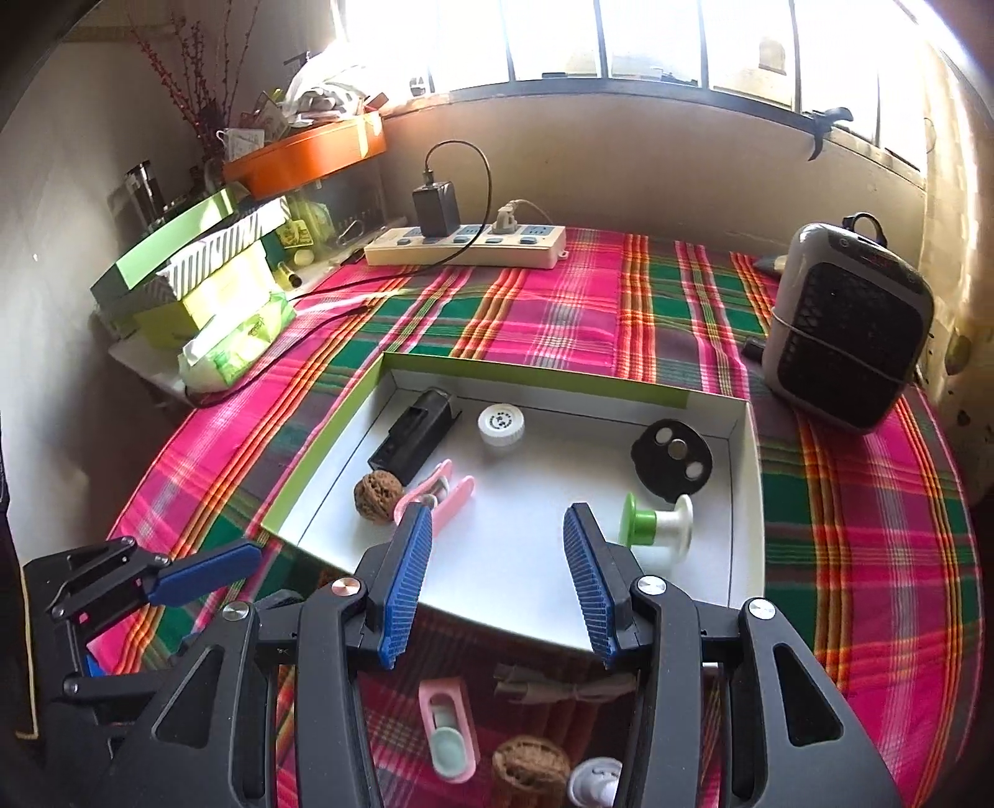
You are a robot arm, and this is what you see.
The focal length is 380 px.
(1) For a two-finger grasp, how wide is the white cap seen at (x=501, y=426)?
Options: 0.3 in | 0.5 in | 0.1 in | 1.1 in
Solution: 1.1 in
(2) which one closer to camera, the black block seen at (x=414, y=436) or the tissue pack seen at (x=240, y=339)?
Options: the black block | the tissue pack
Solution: the black block
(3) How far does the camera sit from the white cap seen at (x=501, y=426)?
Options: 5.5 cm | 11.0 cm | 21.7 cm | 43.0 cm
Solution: 21.7 cm
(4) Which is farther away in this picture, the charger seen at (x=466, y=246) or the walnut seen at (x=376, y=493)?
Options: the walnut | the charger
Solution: the charger
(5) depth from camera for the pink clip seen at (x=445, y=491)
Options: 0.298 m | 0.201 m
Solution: 0.201 m
